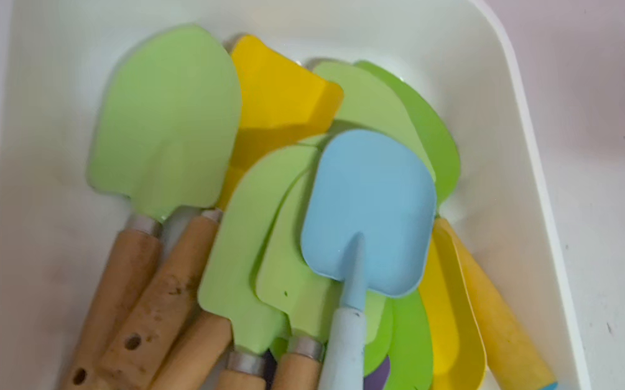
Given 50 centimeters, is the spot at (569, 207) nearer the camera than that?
Yes.
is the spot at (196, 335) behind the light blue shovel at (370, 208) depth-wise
No.
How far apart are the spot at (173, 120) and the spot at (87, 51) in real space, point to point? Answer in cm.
5.4 centimeters.
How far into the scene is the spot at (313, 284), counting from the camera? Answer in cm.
21.0 centimeters.
